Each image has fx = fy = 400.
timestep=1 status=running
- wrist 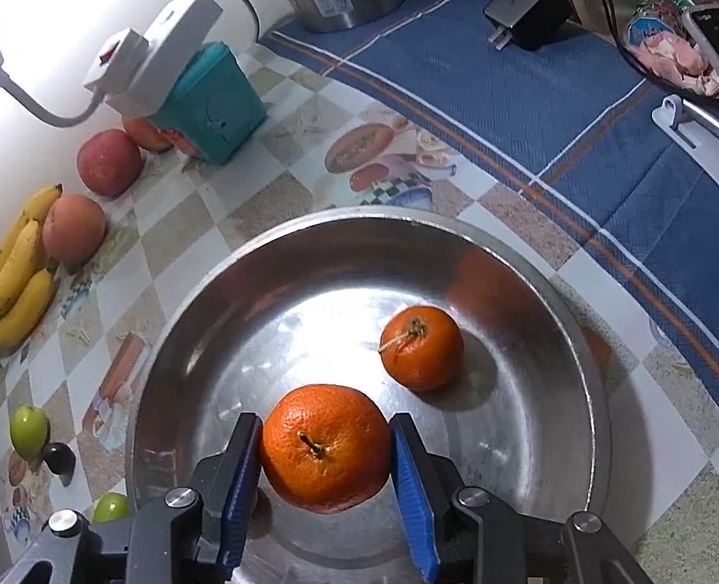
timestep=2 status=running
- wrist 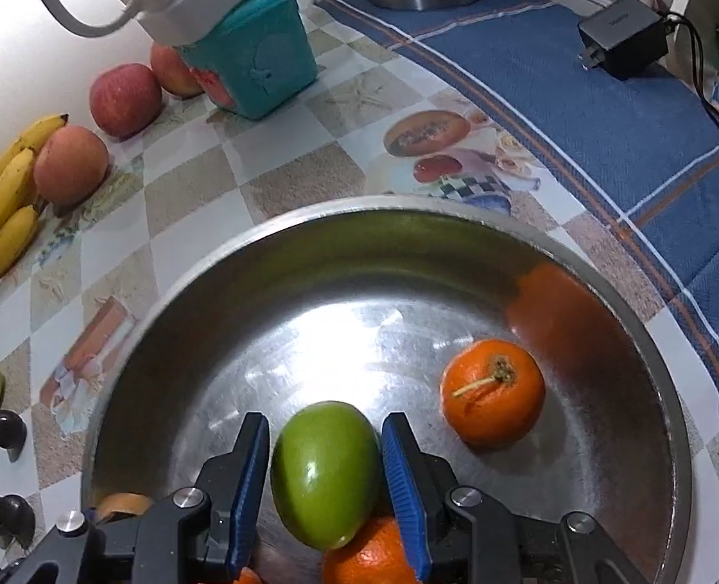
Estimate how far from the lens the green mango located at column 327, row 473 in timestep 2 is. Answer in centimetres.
10.4
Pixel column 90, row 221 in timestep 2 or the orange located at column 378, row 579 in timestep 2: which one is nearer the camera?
orange located at column 378, row 579 in timestep 2
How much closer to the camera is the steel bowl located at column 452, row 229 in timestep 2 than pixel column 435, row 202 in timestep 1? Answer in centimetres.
7.2
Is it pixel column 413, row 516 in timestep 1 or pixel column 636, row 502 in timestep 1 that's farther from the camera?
pixel column 636, row 502 in timestep 1
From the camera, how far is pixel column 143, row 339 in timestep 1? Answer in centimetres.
25.5
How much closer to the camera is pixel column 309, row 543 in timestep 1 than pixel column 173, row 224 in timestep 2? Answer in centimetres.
6.6
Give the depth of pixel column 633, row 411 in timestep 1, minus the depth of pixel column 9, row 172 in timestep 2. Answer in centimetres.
-10.4
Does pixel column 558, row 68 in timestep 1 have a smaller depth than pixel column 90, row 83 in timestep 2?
Yes
